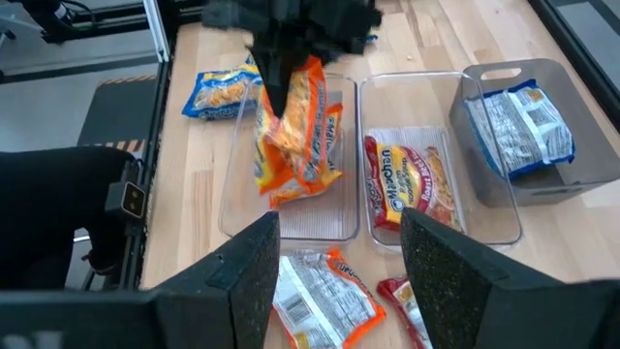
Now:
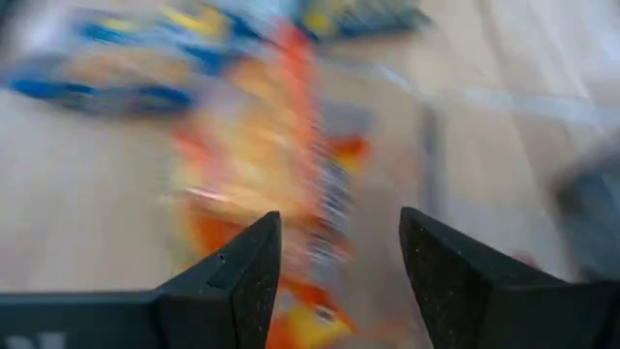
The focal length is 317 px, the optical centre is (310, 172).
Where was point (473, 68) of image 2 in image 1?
[406, 58]
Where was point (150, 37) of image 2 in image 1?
[236, 79]
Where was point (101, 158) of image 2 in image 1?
[226, 138]
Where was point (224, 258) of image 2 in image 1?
on the gripper
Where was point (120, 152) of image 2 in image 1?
[234, 134]
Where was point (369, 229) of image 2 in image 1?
[354, 147]
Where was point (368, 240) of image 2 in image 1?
[354, 152]
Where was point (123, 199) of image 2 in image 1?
[241, 153]
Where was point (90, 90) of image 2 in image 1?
[216, 109]
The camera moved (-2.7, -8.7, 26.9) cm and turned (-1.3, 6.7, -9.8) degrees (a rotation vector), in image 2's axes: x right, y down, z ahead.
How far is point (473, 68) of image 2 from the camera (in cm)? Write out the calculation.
Match in image 1: (406, 58)
Lens distortion: small
Corrected for the turn = (406, 58) rotated by (1.3, -6.7, 9.8) degrees = (385, 68)
Parallax in x = 385 - 473 = -88 px
Pixels from centre = 385 - 310 = 75 px
Depth = (focal length * move right - pixels from centre * move ahead) / parallax = (317 * (-2.7) - 75 * 26.9) / (-88) = (-855.9 - 2017.5) / (-88) = -2873.4 / (-88) = 32.7 cm
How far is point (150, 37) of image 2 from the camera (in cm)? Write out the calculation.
Match in image 1: (236, 79)
Lens distortion: small
Corrected for the turn = (236, 79) rotated by (1.3, -6.7, 9.8) degrees = (214, 53)
Parallax in x = 214 - 150 = 64 px
Pixels from centre = 214 - 310 = -96 px
Depth = (focal length * move right - pixels from centre * move ahead) / parallax = (317 * (-2.7) - (-96) * 26.9) / 64 = (-855.9 - (-2582.4)) / 64 = 1726.5 / 64 = 27.0 cm
